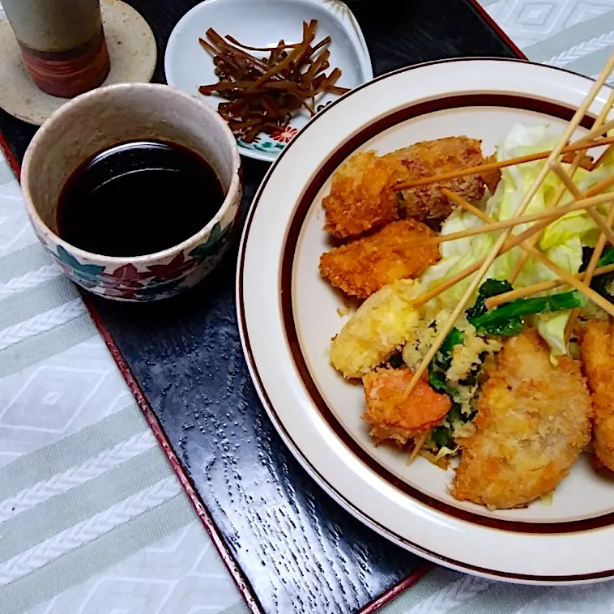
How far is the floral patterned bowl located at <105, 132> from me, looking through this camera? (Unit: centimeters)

57.6 cm

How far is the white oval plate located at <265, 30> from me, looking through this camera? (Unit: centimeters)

67.8 cm

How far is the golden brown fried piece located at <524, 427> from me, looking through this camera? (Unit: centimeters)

53.2 cm

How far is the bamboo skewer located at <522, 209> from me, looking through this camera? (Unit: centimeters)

55.1 cm

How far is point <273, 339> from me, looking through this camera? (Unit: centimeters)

53.6 cm

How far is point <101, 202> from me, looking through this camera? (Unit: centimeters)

57.5 cm

